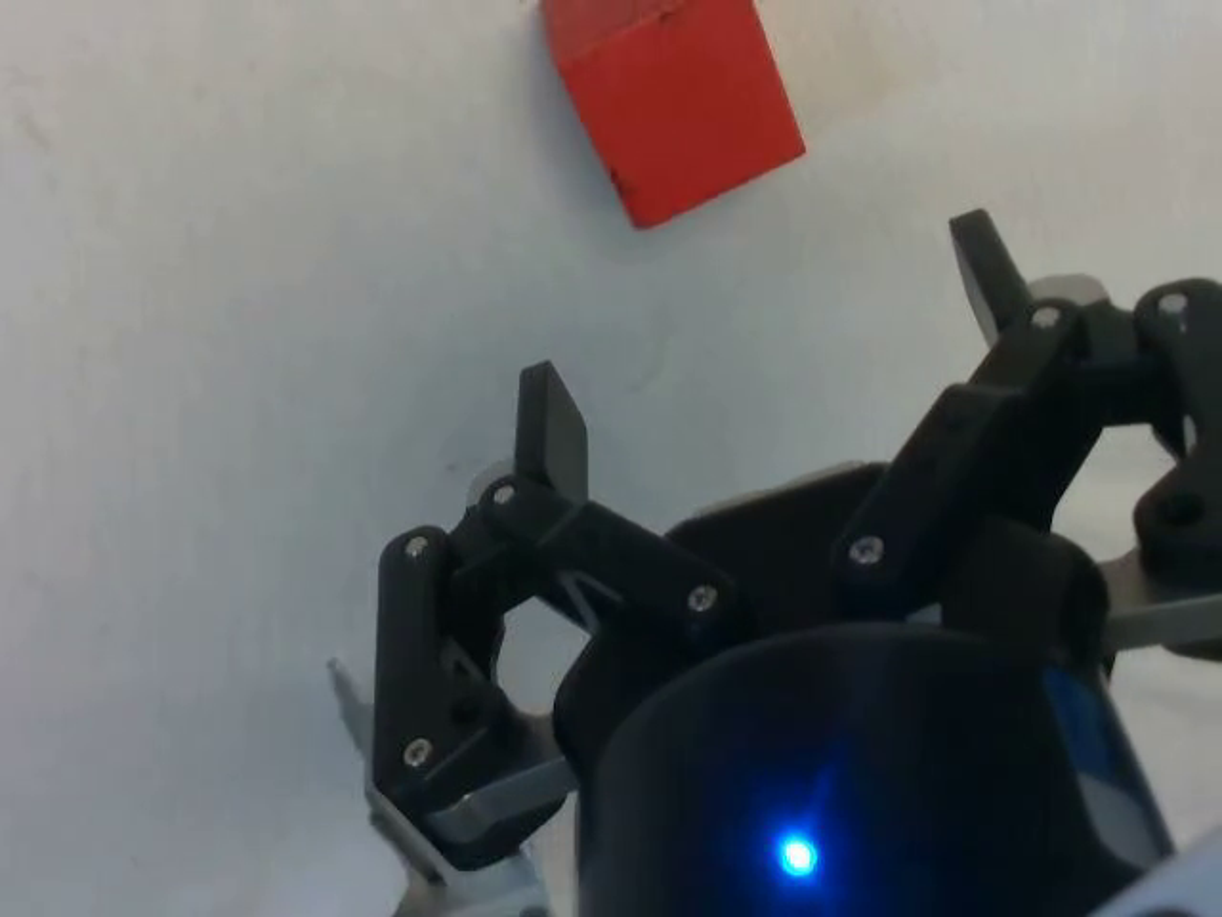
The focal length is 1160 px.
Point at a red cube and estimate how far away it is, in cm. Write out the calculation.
Location: (669, 100)
Endpoints: (580, 120), (772, 50)
Span in pixels = sqrt((772 - 580)^2 + (120 - 50)^2) = 204 px
Physical span ≈ 4.9 cm
Distance = focal length * physical span / span in pixels = 1160 * 4.9 / 204 = 27.9 cm
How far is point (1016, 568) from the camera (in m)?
0.134
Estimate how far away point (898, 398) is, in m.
0.409
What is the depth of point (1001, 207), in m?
0.367
